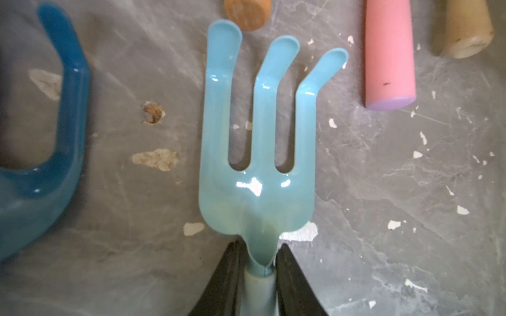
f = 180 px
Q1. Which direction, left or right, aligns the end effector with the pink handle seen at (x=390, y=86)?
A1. Right.

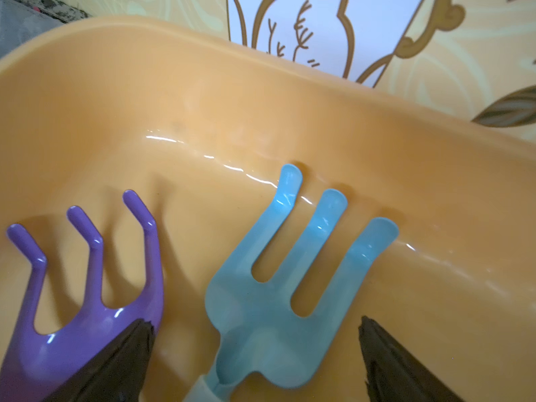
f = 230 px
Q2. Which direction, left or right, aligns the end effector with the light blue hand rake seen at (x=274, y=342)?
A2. Right.

